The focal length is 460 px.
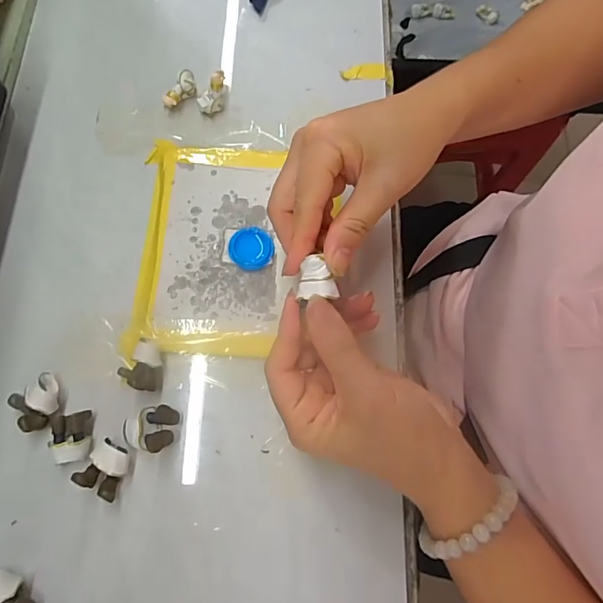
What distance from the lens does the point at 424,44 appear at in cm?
64.6

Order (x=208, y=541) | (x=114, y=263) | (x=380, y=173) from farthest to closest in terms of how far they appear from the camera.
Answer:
(x=114, y=263)
(x=208, y=541)
(x=380, y=173)

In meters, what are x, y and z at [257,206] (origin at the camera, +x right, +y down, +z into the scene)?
(-0.031, -0.068, 0.320)

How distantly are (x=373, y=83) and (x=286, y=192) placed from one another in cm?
16.3

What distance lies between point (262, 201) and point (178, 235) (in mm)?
64

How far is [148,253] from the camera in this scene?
0.995 feet

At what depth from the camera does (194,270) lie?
11.93 inches

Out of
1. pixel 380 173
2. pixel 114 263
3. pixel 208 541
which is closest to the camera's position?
pixel 380 173

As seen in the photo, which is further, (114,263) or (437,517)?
(114,263)

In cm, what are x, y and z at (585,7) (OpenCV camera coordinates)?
(18.0, -18.8, 29.6)

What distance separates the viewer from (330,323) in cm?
24.0

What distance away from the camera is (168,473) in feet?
0.903

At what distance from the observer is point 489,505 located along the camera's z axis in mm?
244

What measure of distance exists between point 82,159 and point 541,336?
12.31 inches

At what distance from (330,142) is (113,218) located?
0.167 m

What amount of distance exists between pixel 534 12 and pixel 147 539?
0.409m

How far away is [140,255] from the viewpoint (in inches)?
11.89

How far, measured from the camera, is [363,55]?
0.361 m

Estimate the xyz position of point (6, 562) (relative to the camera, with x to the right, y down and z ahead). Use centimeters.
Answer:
(-16.3, 14.3, 25.6)

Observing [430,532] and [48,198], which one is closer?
[430,532]

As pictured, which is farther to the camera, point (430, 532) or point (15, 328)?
point (15, 328)

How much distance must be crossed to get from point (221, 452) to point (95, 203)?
186 millimetres

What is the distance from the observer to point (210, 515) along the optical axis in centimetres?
27.1
